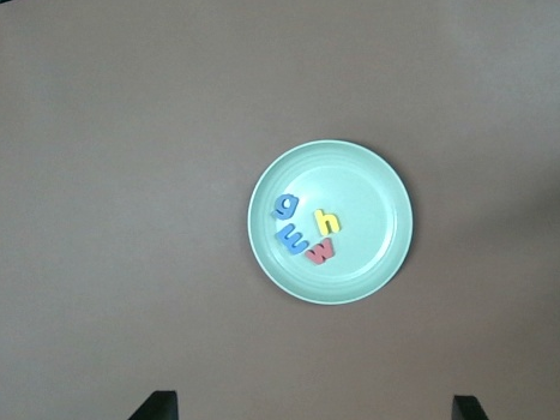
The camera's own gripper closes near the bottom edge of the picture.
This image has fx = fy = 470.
[INFO] vertical error from the gripper axis to the green plate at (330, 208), wrist view: up by 68 mm
[INFO] fingertips to the green plate along approach axis: 425 mm
